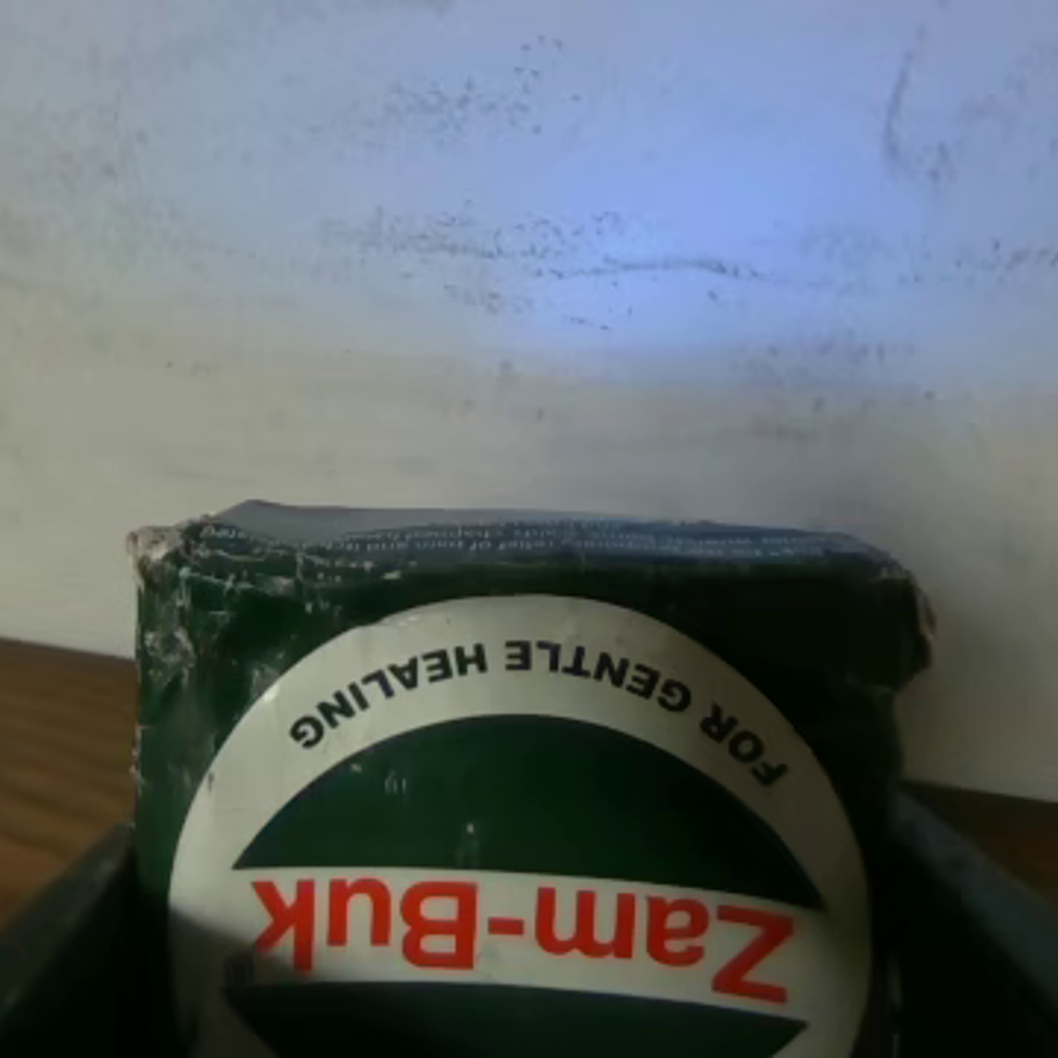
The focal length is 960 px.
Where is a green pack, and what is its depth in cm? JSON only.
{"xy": [521, 759], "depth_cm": 6.8}
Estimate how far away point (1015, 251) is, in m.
0.143
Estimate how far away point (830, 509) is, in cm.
18.4
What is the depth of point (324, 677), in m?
0.070
